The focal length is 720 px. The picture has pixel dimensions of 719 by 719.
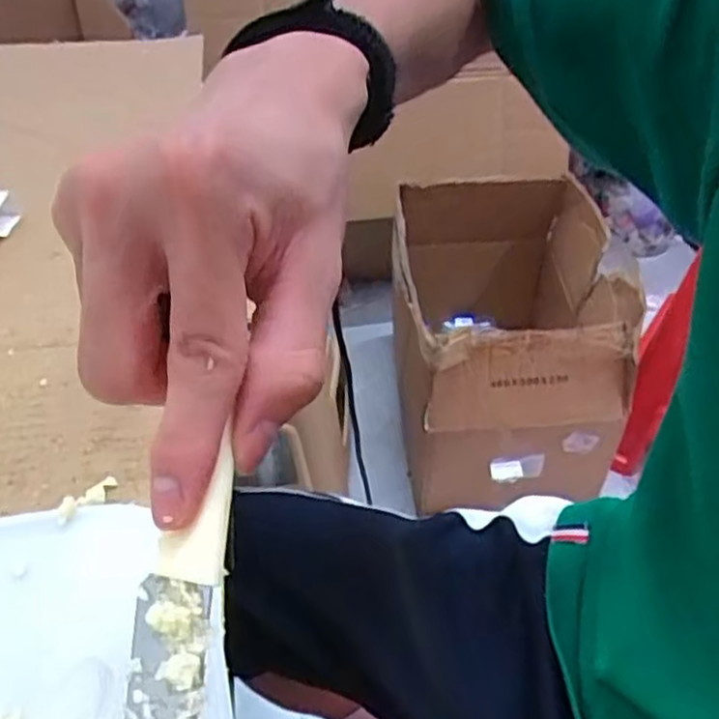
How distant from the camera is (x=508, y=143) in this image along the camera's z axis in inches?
48.91

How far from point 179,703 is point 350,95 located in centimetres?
18.8

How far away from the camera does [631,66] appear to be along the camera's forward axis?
306 millimetres

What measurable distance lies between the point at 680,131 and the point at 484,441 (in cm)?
77.3

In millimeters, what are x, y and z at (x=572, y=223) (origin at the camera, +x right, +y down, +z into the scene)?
(362, -231, 1228)

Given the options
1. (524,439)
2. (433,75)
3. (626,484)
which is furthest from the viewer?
(626,484)

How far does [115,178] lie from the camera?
174 millimetres

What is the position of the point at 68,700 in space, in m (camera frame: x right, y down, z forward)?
(-0.117, 0.137, 0.290)

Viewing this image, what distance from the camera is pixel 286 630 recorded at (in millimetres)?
529

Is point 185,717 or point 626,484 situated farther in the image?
point 626,484

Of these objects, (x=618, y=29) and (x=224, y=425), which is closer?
(x=224, y=425)

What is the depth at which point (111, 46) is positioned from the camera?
0.769 meters

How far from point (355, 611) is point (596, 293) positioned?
2.426 ft

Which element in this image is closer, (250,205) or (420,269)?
(250,205)

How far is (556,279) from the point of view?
4.523 feet

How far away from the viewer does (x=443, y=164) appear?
117.3 cm

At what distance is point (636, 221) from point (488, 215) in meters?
0.524

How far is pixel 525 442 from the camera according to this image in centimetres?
105.1

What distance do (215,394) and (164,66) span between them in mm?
727

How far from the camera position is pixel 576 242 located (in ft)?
4.117

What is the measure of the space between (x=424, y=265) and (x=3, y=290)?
871 millimetres

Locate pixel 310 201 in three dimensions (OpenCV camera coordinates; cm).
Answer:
(-1.4, -4.4, 20.0)

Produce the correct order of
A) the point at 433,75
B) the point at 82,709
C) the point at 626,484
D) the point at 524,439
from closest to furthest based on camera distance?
the point at 82,709, the point at 433,75, the point at 524,439, the point at 626,484
